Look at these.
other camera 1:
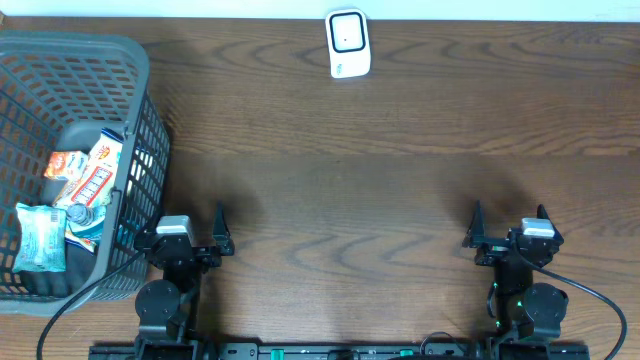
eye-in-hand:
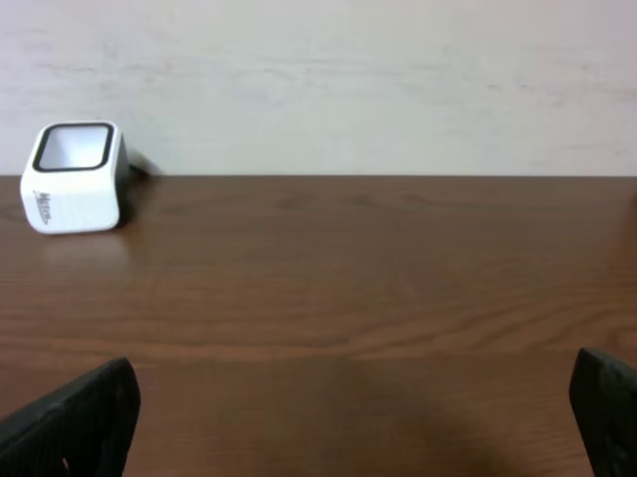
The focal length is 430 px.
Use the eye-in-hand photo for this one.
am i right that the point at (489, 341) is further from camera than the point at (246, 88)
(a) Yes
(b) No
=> b
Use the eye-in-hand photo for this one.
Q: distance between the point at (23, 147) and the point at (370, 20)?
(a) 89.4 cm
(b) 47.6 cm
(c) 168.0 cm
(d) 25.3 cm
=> b
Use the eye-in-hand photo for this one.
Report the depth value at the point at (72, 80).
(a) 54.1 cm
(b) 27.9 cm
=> a
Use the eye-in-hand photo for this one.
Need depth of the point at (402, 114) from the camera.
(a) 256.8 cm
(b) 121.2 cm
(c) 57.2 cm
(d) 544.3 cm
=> c
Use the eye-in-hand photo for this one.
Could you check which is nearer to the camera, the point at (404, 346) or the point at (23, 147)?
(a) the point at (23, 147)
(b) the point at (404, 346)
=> b
